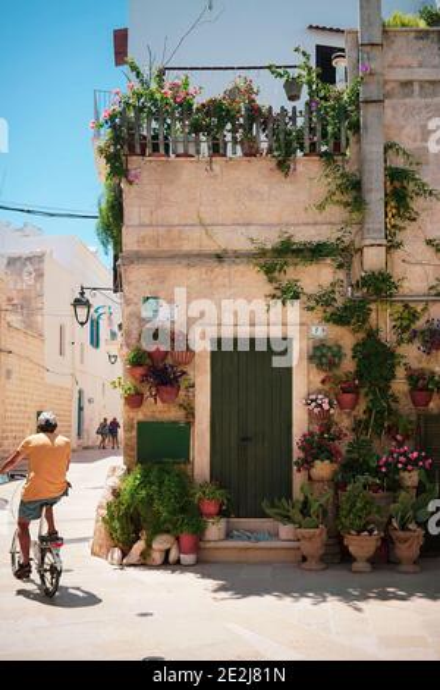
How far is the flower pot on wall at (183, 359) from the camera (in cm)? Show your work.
Edges: (170, 357), (194, 357)
Real span ≈ 28.9 cm
Span in pixels = 194 − 170 = 24 px
Focal length ≈ 750 px
Depth = focal length × real span ÷ span in pixels = 750 × 28.9 ÷ 24 = 903.1 cm
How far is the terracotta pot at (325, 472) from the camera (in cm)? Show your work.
Edges: (309, 470), (336, 470)
Real span ≈ 32.1 cm
Span in pixels = 336 − 309 = 27 px
Depth = focal length × real span ÷ span in pixels = 750 × 32.1 ÷ 27 = 891.7 cm
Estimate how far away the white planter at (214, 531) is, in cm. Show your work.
Edges: (203, 529), (226, 529)
Real span ≈ 27.2 cm
Span in pixels = 226 − 203 = 23 px
Depth = focal length × real span ÷ span in pixels = 750 × 27.2 ÷ 23 = 887.0 cm
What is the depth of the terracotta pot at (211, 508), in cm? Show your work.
Edges: (198, 505), (221, 505)
Real span ≈ 25.9 cm
Span in pixels = 221 − 198 = 23 px
Depth = focal length × real span ÷ span in pixels = 750 × 25.9 ÷ 23 = 844.6 cm
